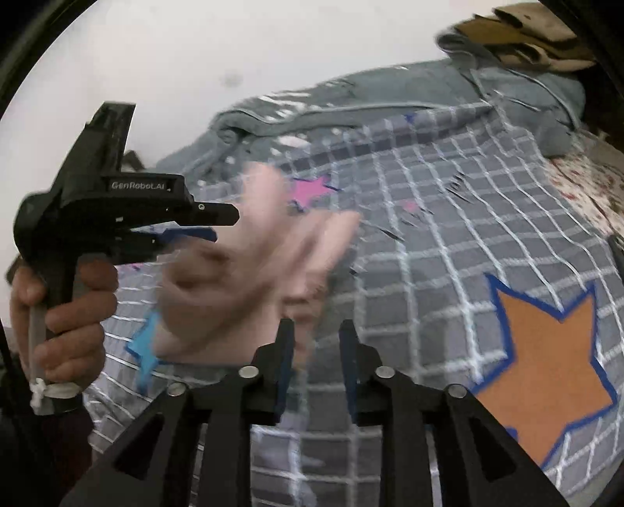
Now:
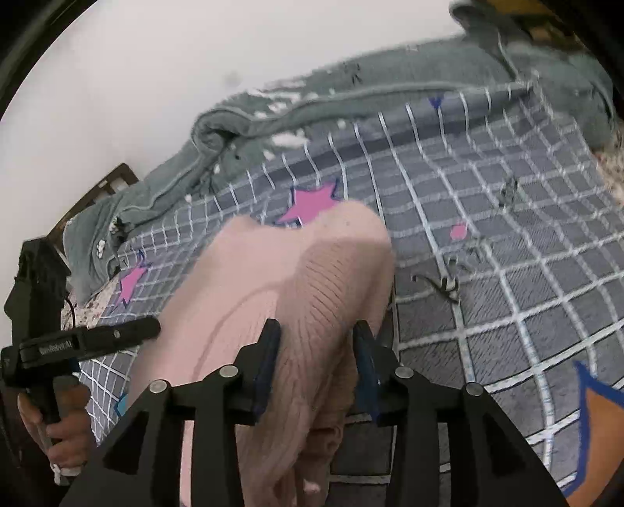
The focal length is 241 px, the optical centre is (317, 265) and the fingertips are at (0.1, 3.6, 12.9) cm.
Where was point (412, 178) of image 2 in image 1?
[385, 173]
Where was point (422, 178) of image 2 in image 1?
[392, 173]
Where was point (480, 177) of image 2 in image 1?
[436, 173]
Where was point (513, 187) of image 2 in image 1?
[461, 181]
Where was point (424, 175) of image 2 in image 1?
[394, 171]
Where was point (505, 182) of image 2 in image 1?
[455, 177]
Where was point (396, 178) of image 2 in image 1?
[372, 172]
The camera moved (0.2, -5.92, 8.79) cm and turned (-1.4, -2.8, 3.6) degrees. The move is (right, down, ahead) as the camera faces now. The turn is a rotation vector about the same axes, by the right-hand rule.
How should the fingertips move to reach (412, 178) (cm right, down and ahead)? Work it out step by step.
Same point in image 1: (385, 173)
Lens distortion: too large to triangulate
Depth: about 26.4 cm
Right of the camera: about 11.6 cm
Down from the camera: about -10.7 cm
From the fingertips = (right, down, depth) - fingertips = (11.6, -10.7, 26.4) - (0.1, 3.6, 12.9) = (11.5, -14.3, 13.5) cm
Between the fingers? no
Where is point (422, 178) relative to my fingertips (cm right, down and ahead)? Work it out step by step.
Same point in image 1: (392, 173)
Lens distortion: too large to triangulate
Depth: about 25.5 cm
Right of the camera: about 12.5 cm
Down from the camera: about -10.4 cm
From the fingertips = (right, down, depth) - fingertips = (12.5, -10.4, 25.5) - (0.1, 3.6, 12.9) = (12.4, -14.0, 12.6) cm
Between the fingers? no
